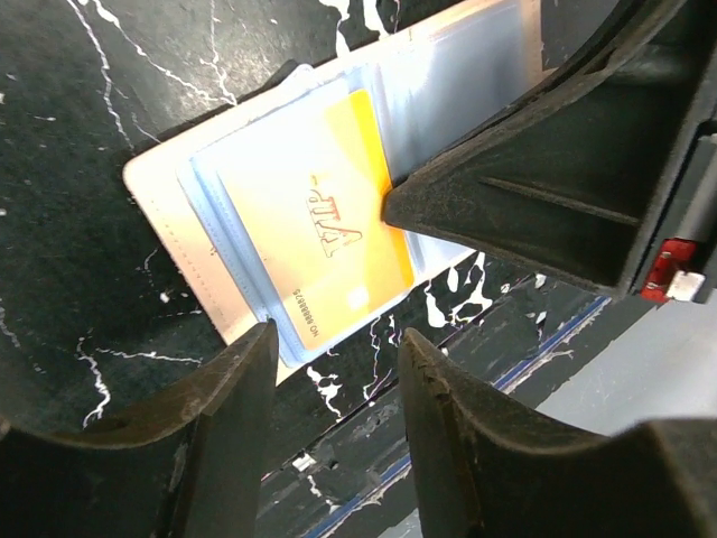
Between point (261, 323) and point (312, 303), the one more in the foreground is point (261, 323).
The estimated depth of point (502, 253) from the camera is 16.2 centimeters.
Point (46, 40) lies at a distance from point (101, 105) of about 1.8 centimeters.
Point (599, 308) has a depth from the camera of 32.9 centimeters.
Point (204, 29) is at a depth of 13.2 centimeters.
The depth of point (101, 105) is 12.6 centimeters.
